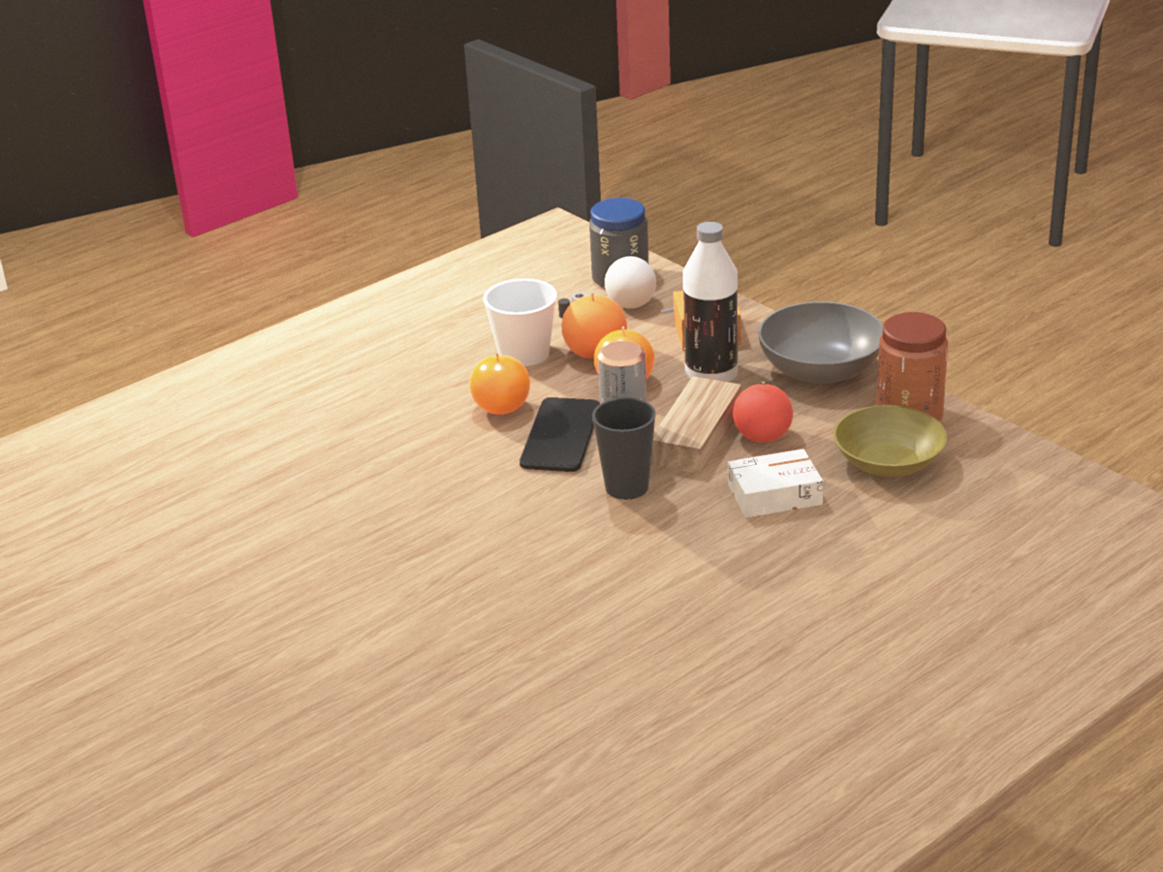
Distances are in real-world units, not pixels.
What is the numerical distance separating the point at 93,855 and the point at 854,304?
2490 millimetres

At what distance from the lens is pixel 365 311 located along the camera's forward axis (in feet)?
8.057

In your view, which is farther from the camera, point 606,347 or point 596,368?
point 596,368

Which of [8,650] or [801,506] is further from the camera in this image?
[801,506]

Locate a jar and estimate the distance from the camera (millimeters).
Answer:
(616, 234), 2420 millimeters

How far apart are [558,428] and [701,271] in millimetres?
249

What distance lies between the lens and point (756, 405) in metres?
2.108

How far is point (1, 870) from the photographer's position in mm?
1629

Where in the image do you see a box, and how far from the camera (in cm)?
[774,482], 201.7 cm

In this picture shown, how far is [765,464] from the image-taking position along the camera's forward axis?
204.8 cm

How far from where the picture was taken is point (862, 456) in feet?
6.899

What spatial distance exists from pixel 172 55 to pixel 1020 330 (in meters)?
1.887

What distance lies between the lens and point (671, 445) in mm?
2091

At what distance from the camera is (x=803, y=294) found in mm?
3881

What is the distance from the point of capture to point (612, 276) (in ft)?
7.854

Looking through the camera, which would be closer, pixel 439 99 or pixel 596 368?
pixel 596 368

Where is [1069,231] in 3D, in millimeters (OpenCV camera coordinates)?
(1065, -447, 4063)

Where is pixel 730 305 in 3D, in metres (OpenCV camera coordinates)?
(0.176, -0.155, 2.208)

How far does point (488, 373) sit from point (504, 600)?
362mm
